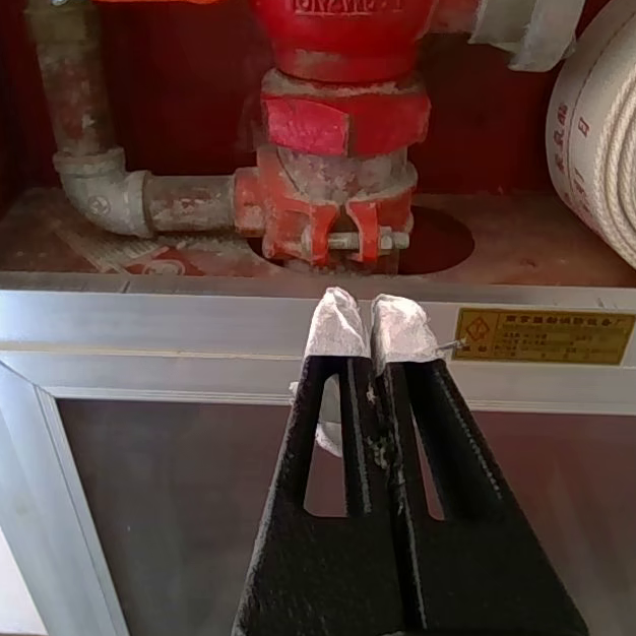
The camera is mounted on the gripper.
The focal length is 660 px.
the small brass-coloured plate seen at 550,336 measured length:
9.2 cm.
the small brass-coloured plate seen at 550,336 depth:
35.2 cm.
